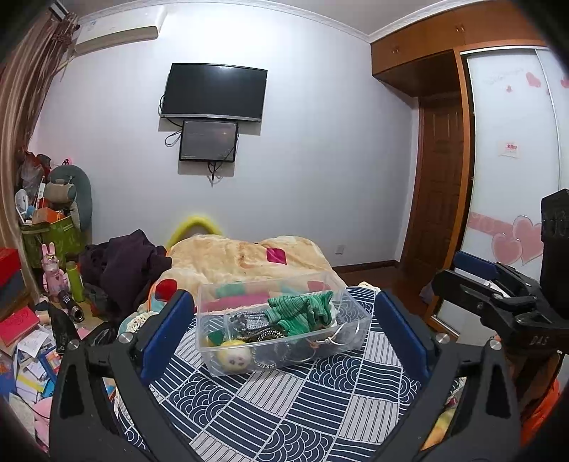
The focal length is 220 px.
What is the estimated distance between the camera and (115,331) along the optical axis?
47.3cm

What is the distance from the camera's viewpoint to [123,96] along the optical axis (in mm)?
1050

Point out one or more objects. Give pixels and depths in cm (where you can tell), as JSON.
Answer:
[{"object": "wardrobe", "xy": [516, 178]}, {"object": "navy patterned cloth", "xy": [285, 409], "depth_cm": 21.4}, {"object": "clear plastic bin", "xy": [350, 332]}, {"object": "beige blanket", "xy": [245, 258], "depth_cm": 84.3}]

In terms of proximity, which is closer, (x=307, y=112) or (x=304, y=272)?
(x=304, y=272)

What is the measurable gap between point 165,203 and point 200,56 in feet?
3.827

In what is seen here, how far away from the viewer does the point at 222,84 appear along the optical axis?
1247 mm

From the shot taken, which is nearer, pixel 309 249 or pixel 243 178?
pixel 309 249

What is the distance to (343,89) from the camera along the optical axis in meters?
1.614

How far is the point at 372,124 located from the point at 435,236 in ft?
4.176

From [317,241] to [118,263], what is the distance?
5.257ft

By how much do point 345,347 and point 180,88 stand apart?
166.7 centimetres

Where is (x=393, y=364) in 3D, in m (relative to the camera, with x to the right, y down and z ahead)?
(0.177, 0.218, 0.273)

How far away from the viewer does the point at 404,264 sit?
2233 mm

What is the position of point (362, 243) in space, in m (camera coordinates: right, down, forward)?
(0.796, 0.139, 2.134)

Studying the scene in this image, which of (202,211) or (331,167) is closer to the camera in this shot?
(202,211)

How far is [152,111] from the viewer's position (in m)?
1.186

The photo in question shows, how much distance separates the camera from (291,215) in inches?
69.99

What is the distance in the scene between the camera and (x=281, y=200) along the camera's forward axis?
171.3 cm
